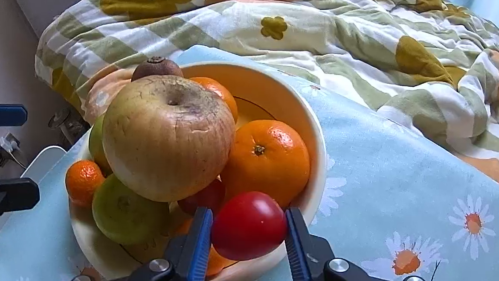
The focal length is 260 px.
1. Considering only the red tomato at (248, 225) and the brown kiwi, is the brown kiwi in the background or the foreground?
the background
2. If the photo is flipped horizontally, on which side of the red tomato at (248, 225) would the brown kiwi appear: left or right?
right
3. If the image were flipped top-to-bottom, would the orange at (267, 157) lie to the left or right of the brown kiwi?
right
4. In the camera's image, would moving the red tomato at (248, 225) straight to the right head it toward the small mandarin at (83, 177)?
no
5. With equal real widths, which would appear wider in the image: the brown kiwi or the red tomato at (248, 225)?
the red tomato
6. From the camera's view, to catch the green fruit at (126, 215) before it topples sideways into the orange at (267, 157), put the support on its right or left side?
right
